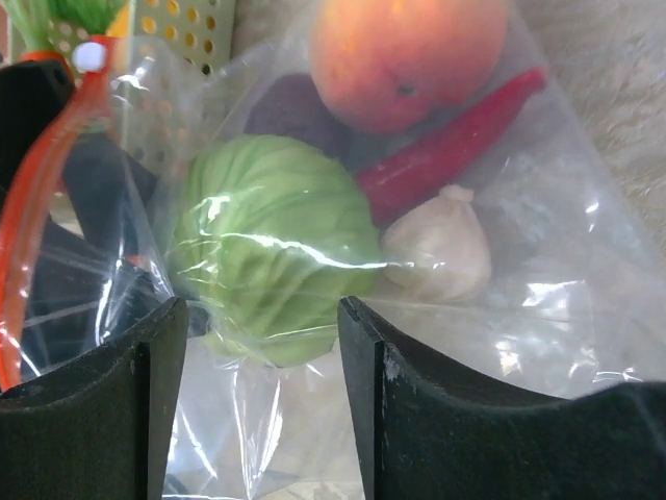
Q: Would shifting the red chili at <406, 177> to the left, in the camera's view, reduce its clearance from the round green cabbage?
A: Yes.
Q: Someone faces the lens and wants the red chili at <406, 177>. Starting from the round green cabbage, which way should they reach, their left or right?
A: Left.
